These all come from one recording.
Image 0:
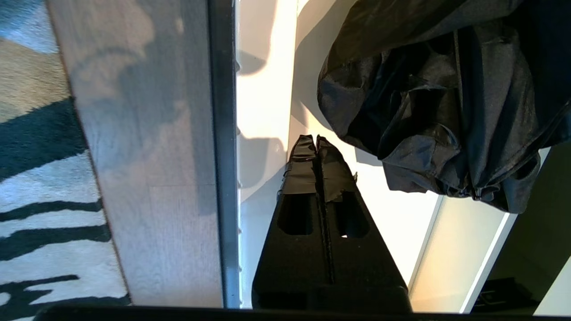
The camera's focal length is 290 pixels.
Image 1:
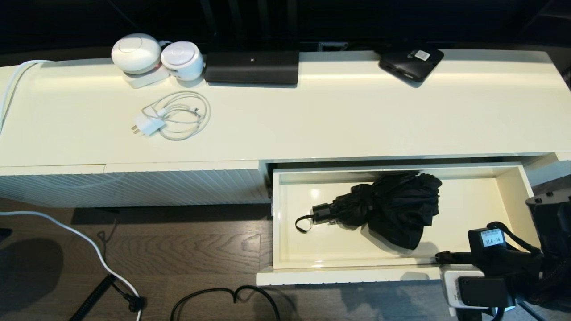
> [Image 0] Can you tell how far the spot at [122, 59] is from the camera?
0.44 m.
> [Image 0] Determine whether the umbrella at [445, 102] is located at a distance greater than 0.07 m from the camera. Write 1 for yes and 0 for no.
1
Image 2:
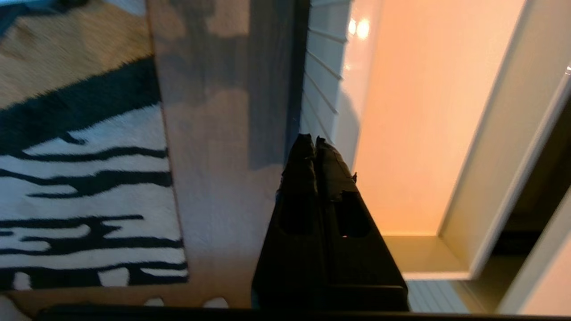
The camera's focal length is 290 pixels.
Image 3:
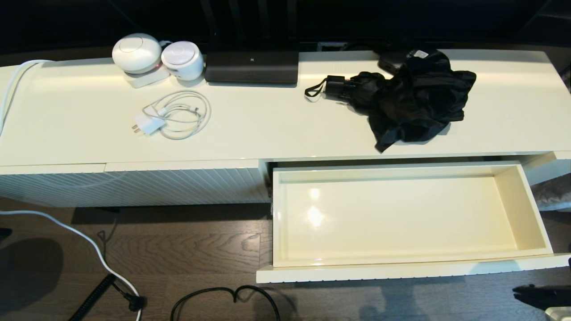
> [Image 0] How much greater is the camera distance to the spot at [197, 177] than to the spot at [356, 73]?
0.39 m.
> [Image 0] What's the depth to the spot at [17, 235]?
0.52 m.
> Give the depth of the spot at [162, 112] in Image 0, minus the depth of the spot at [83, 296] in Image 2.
-0.30 m.
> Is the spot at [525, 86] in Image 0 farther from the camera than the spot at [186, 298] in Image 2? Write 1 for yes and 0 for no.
0
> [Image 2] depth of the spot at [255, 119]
0.61 m.
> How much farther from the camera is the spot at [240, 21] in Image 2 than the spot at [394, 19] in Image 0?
0.38 m.
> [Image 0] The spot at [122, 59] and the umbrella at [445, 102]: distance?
0.46 m.
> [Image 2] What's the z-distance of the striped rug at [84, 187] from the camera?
0.64 m.
